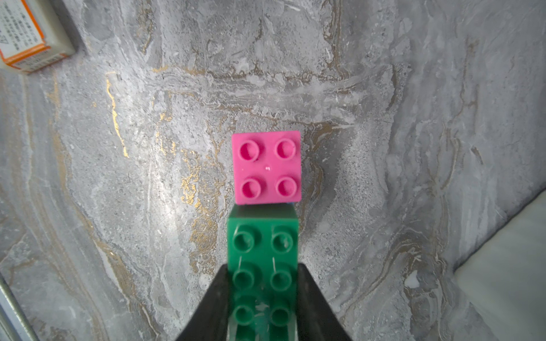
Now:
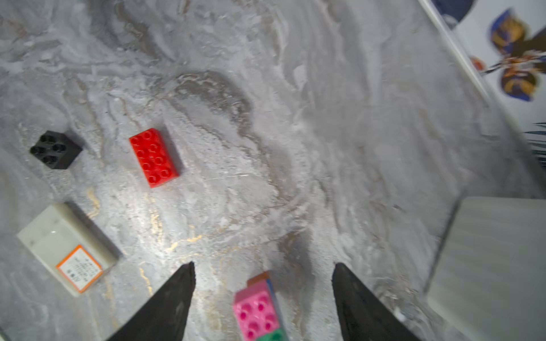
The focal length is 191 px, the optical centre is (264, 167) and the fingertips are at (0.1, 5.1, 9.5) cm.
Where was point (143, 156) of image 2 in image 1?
out of view
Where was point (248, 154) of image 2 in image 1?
out of view
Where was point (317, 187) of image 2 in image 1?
[387, 76]
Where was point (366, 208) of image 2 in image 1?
[437, 135]
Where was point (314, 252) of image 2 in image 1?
[348, 163]
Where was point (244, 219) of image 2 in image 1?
[272, 76]
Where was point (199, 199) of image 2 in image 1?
[218, 13]
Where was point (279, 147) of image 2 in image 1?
out of view
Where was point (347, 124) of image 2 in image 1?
[469, 1]
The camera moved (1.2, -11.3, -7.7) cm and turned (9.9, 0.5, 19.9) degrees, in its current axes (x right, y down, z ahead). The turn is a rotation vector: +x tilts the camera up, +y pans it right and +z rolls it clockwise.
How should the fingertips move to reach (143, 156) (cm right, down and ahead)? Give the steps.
Same point in image 1: out of view, so can't triangulate
Depth ≈ 23.3 cm
Right of the camera = (x - centre x) · depth / focal length = (143 - 264) · 23.3 / 191 = -14.8 cm
Down from the camera = (y - centre y) · depth / focal length = (156 - 167) · 23.3 / 191 = -1.3 cm
From the fingertips = (right, down, depth) - fingertips = (-14.8, -1.3, 23.3) - (0.1, 5.1, 9.5) = (-14.9, -6.4, 13.8) cm
Is that point where the fingertips would close? no
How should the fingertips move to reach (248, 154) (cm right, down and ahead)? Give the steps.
Same point in image 1: out of view, so can't triangulate
Depth ≈ 26.8 cm
Right of the camera ≈ -2.3 cm
Down from the camera ≈ -1.6 cm
From the fingertips = (right, down, depth) - fingertips = (-2.3, -1.6, 26.8) - (0.1, 5.1, 9.5) = (-2.4, -6.7, 17.3) cm
Is that point where the fingertips would close? no
